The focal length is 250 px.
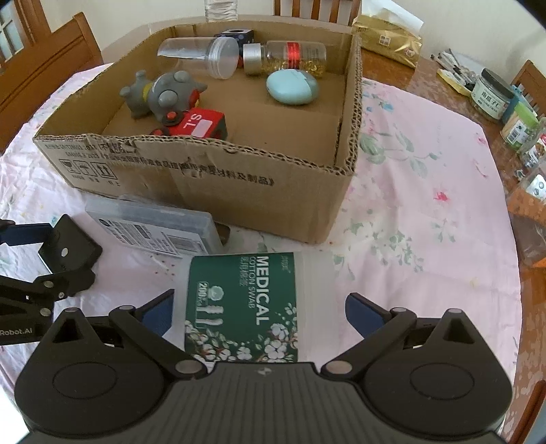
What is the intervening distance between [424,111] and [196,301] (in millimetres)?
344

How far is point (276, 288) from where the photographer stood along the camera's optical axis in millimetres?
123

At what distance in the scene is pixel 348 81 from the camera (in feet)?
0.717

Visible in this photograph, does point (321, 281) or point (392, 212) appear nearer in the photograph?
point (321, 281)

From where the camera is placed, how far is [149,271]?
0.559 feet

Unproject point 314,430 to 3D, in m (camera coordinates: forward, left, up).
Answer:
(0.036, -0.009, -0.036)

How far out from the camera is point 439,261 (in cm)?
16.9

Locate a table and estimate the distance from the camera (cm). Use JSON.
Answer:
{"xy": [436, 212], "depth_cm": 19.0}

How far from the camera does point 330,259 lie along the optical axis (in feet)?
0.567

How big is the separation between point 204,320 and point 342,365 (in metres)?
0.077

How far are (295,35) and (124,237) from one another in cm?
29.0

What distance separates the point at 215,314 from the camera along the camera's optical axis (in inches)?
4.64

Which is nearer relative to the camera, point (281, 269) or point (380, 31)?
point (281, 269)

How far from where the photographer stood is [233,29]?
24.7 centimetres

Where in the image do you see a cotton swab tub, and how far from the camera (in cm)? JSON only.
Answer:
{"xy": [252, 301], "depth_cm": 12.1}

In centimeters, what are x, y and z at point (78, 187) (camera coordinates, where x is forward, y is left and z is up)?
(20.0, 18.4, 4.6)

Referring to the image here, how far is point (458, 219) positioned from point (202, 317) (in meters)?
0.230

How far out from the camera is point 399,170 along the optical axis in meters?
0.210

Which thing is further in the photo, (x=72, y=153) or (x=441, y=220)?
(x=441, y=220)
